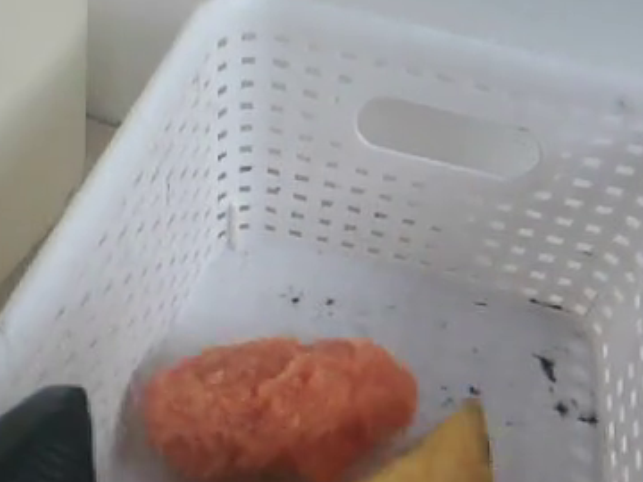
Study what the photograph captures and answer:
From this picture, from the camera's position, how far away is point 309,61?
0.792ft

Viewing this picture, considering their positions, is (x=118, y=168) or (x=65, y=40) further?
(x=65, y=40)

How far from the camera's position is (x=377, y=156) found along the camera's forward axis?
0.843ft

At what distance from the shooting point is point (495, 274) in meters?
0.276

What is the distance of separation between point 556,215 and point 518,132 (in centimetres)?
2.7

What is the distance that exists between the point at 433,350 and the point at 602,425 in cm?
5.2

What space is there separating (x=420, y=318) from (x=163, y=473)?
9.0 cm

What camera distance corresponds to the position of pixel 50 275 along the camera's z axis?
16.6 cm

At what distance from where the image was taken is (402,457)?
0.205m

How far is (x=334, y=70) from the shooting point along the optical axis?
0.242 meters

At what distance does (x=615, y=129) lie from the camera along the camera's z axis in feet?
0.766

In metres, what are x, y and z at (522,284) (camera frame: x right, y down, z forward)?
(0.064, 0.014, 0.277)

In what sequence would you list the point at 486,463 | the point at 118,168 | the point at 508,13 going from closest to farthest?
the point at 118,168, the point at 486,463, the point at 508,13

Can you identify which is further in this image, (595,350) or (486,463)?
(595,350)

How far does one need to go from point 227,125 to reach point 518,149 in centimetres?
8.4

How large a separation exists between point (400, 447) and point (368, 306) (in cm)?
4.9

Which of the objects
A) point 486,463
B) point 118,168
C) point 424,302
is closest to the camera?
point 118,168

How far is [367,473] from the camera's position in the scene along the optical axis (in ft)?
0.760

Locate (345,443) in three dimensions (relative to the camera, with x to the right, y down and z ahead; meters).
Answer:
(0.006, 0.050, 0.221)

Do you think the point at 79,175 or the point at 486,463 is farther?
the point at 79,175

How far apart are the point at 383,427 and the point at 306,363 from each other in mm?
26

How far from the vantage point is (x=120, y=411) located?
0.230 metres

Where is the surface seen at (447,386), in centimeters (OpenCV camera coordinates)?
(3.7, 4.2, 25.6)
